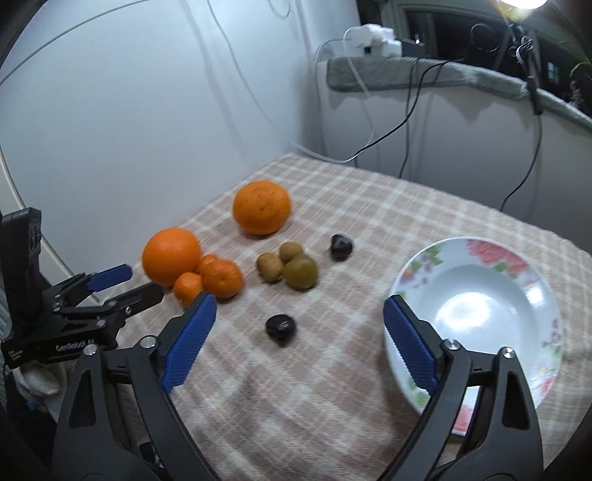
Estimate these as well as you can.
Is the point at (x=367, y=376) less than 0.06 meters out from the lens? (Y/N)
N
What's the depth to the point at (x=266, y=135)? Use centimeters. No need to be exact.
43 centimeters
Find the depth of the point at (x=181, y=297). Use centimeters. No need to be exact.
20 centimeters
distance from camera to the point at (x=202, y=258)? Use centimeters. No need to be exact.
24 centimeters
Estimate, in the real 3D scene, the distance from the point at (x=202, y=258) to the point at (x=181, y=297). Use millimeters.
57 millimeters
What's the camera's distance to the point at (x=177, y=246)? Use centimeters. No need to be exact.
22 centimeters
